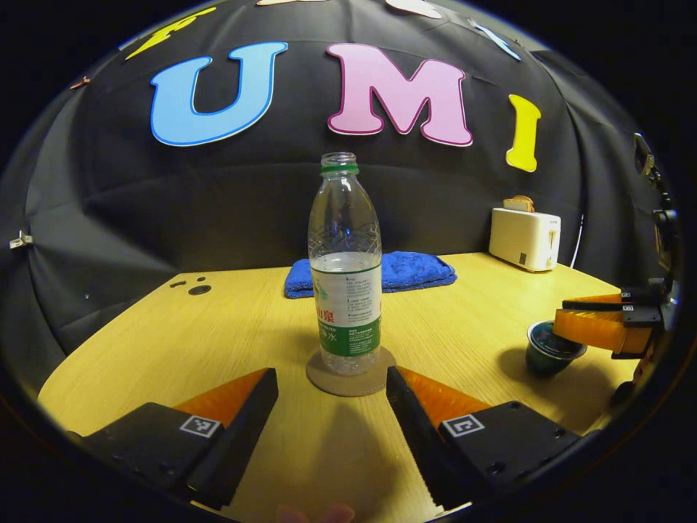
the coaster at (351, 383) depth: 10.6 centimetres
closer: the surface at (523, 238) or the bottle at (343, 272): The bottle at (343, 272)
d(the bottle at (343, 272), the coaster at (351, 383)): 6.9 centimetres
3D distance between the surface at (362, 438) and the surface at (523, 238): 30.0 centimetres
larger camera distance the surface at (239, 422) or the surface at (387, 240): The surface at (387, 240)
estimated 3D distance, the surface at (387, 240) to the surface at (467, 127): 20.7 centimetres
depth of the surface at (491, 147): 24.2 centimetres
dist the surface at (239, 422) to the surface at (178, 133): 28.2 centimetres
